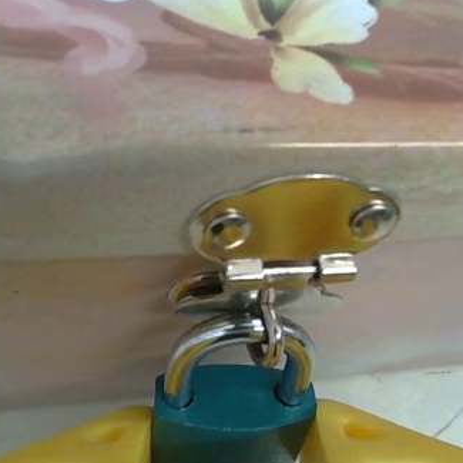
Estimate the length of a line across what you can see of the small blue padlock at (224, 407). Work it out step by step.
Actual size ≈ 2.3 cm
Edges: (154, 404), (314, 412)
Size in the image = sqrt((314 - 154)^2 + (412 - 404)^2) = 160 px
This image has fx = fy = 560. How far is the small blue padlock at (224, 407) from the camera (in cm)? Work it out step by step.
Depth = focal length * actual size / size in the image = 560 * 2.3 / 160 = 8.1 cm
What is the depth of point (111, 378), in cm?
10.7
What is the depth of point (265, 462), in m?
0.08
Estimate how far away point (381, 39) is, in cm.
6.3
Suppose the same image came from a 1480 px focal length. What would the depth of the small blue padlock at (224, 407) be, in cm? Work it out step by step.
Depth = focal length * actual size / size in the image = 1480 * 2.3 / 160 = 21.3 cm
